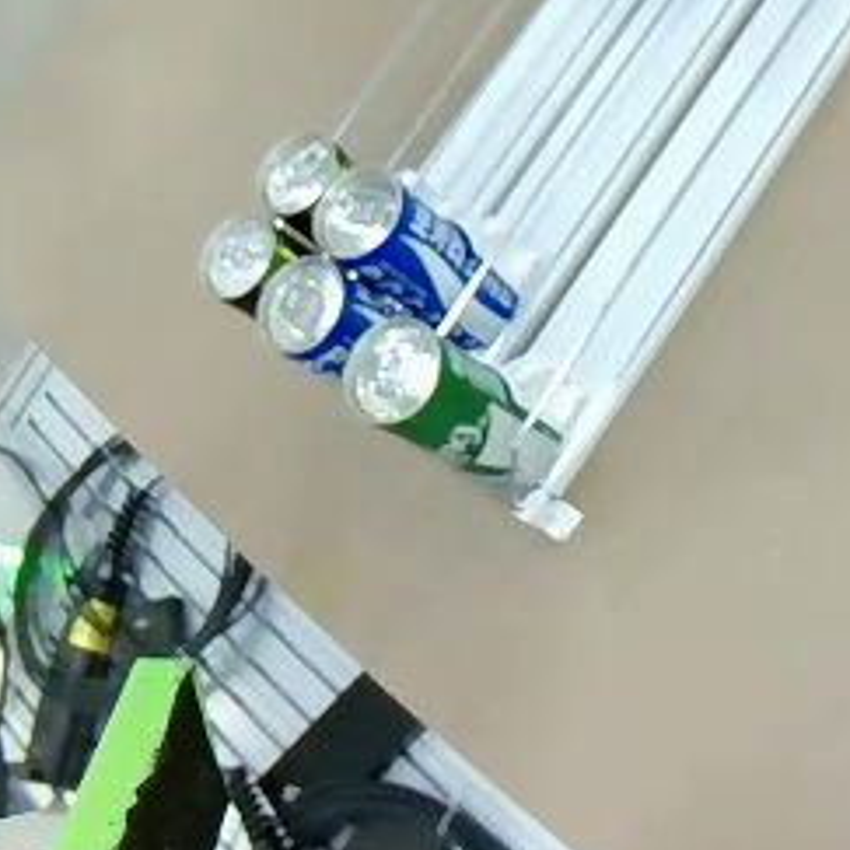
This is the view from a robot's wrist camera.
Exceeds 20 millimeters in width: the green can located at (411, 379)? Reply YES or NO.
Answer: YES
